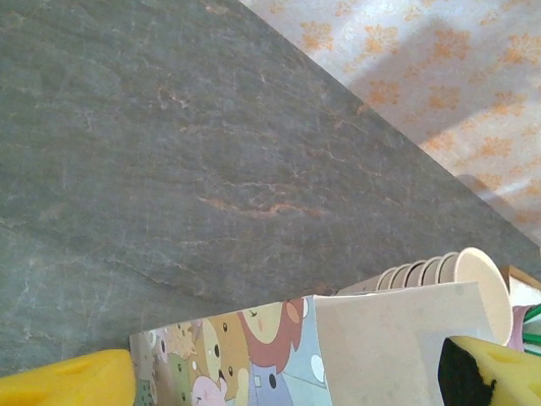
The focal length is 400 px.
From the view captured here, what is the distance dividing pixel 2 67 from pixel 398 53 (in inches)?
19.47

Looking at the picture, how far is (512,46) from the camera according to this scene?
53.2 cm

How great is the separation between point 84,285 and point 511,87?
61.8cm

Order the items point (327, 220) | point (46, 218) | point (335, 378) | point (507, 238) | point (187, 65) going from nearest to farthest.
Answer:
point (335, 378) < point (46, 218) < point (187, 65) < point (327, 220) < point (507, 238)

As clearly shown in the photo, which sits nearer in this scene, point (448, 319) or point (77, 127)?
point (448, 319)

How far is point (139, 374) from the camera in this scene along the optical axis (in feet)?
1.109

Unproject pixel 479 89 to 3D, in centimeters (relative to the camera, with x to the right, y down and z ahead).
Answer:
(31.7, -17.3, 59.8)

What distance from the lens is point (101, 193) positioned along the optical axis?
0.387m

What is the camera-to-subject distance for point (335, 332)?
15.2cm

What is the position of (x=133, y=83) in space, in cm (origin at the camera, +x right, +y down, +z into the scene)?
(-15.0, -13.1, 44.4)

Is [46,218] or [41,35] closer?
[46,218]

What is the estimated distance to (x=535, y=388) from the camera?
6.6 cm

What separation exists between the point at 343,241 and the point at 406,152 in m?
0.249

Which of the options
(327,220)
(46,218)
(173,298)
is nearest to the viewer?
(46,218)

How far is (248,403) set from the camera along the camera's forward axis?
0.183 metres

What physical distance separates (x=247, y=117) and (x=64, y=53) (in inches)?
8.39

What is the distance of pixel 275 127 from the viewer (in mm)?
541

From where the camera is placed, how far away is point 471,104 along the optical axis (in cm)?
62.4

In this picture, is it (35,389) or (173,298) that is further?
(173,298)

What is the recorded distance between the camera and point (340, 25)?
1.891ft

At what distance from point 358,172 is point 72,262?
0.409 metres

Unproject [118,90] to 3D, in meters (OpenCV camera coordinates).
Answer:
(-0.162, -0.120, 0.431)

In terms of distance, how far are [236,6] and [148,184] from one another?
1.042 ft
